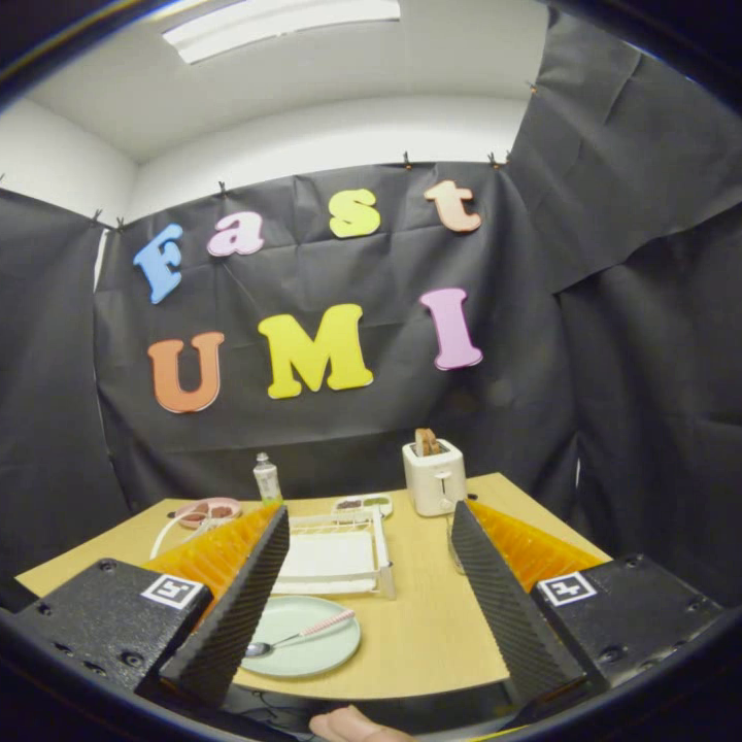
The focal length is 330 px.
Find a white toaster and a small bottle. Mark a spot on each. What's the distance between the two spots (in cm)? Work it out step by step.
White toaster: at (434, 472), depth ≈ 68.5 cm
Small bottle: at (265, 470), depth ≈ 77.1 cm
Difference in the image plane ≈ 40.2 cm
Depth difference = 77.1 − 68.5 = 8.6 cm
Total distance = √(difference in the image plane² + depth difference²) = √(40.2² + 8.6²) = 41.1 cm
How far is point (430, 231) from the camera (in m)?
1.050
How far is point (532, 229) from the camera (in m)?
1.045
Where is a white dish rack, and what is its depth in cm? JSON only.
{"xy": [338, 563], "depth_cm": 51.0}
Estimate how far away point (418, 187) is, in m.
1.068
